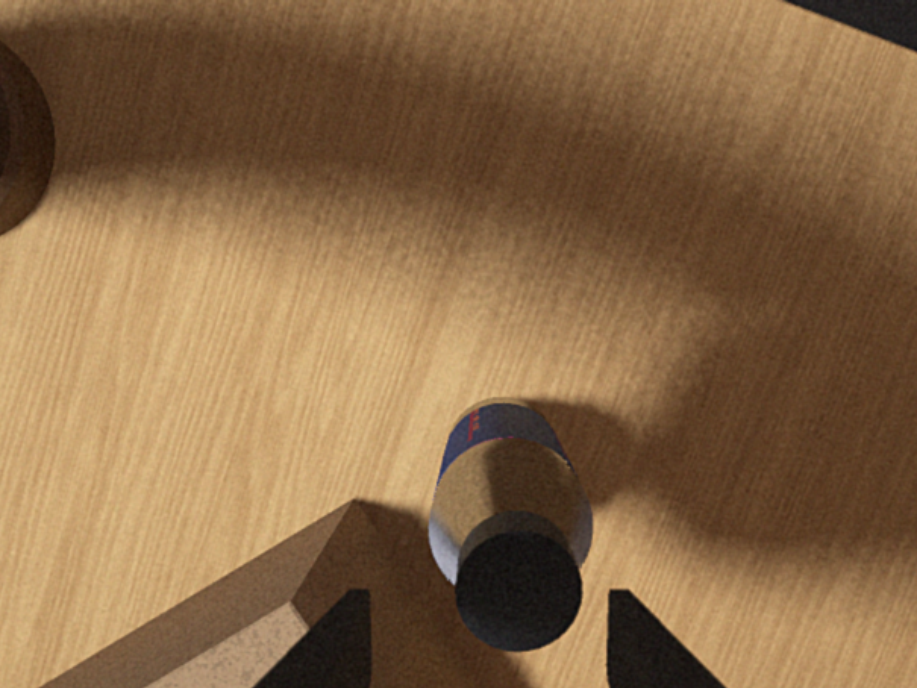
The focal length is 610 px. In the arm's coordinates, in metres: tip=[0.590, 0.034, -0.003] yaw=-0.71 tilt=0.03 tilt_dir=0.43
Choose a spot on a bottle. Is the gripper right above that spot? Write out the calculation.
Bottle: pixel (511, 526)
Where the gripper would land: (487, 555)
Gap right in the picture: about 0.005 m
Gap up in the picture: about 0.006 m
Picture right, in the arm's axes = (cos(yaw), sin(yaw)) = (cos(-0.71), sin(-0.71)) = (0.758, -0.652)
Picture up, in the arm's axes = (-sin(yaw), cos(yaw)) = (0.652, 0.758)
Move = gap right * picture right + gap up * picture up = 0.005 * (0.758, -0.652) + 0.006 * (0.652, 0.758) = (0.008, 0.001) m
Goal = tip + move = (0.590, 0.034) + (0.008, 0.001) = (0.598, 0.035) m
Distance to move = sqrt(0.008^2 + 0.001^2) = 0.008 m
Lined up (within 0.02 m)? 0.008 < 0.02, so yes
